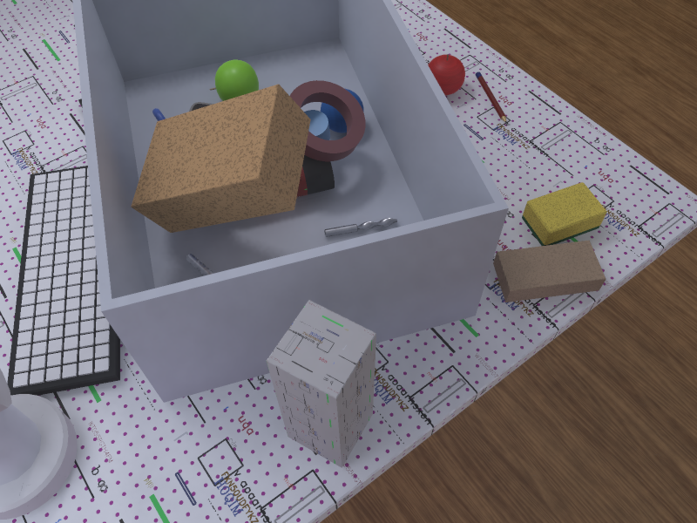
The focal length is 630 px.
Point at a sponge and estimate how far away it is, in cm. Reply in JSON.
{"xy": [564, 214], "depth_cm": 85.6}
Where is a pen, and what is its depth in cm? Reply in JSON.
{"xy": [490, 97], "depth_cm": 103.0}
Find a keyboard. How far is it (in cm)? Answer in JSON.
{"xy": [60, 293], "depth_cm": 82.3}
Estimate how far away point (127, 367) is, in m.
0.782
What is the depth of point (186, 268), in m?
0.859
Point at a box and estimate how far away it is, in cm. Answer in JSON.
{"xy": [548, 271], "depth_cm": 81.5}
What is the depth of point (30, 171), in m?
0.966
